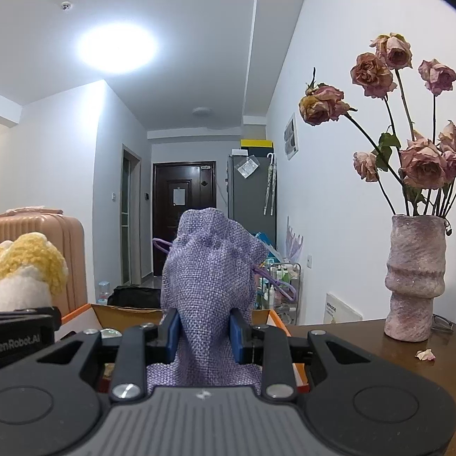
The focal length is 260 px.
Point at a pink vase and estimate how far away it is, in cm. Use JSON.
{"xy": [417, 257], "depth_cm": 34.8}
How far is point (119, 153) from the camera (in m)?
3.212
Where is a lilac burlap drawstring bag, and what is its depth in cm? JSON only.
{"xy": [208, 279], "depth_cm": 15.0}
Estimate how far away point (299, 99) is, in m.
1.697
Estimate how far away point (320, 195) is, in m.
1.507
